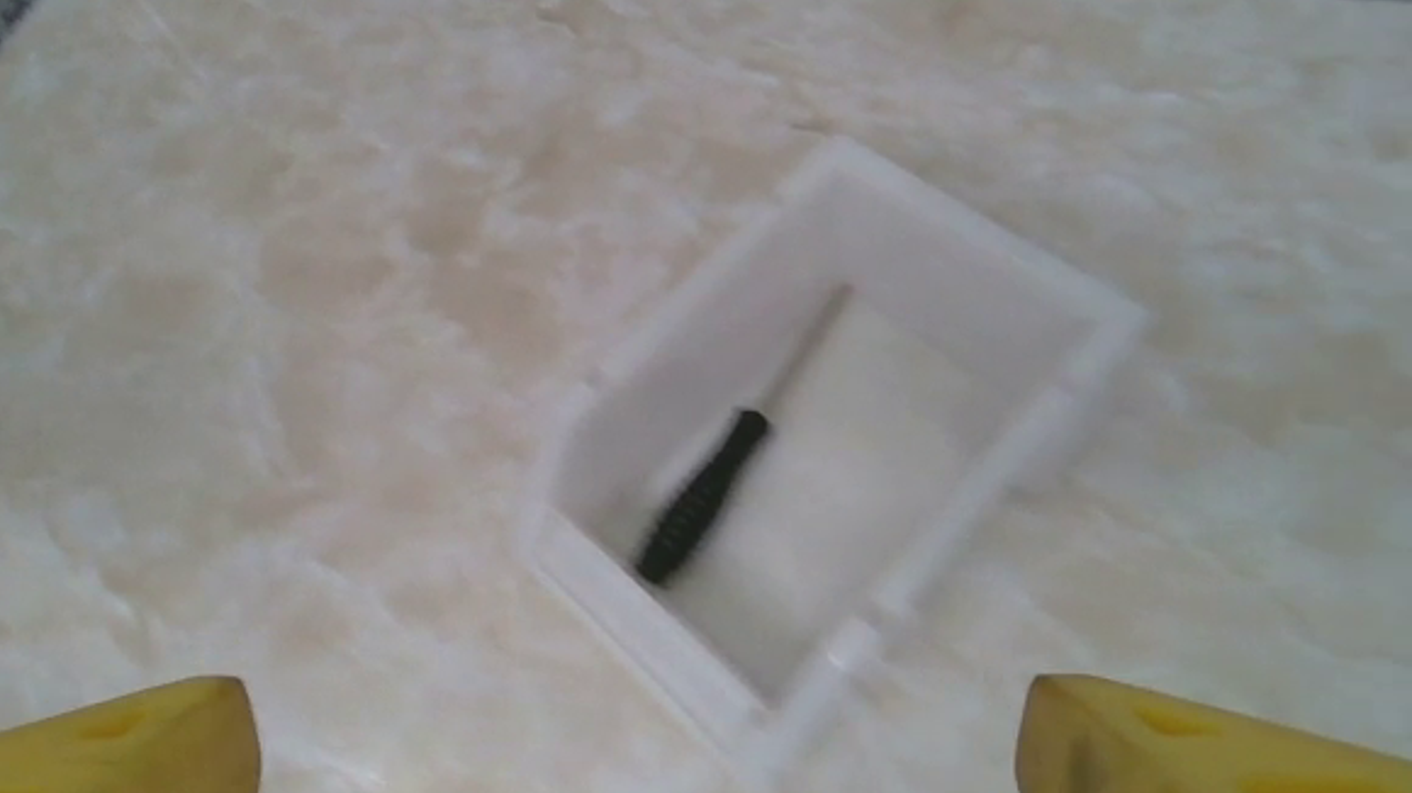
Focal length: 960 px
Operator: I'm curious how wide the white bin is. Give it in cm. Leave out the unit.
Robot: 11.8
Operator: Okay, and how long is the white bin (cm)? Leave out the unit.
Robot: 18.3
Operator: what is distance between the white bin at (962,268) and the black-handled screwdriver at (699,502)
Give it in cm. Leave out the unit.
Robot: 12.2
Operator: how far away is the white bin from the camera in this shot
Give it in cm. Leave out the unit.
Robot: 32.3
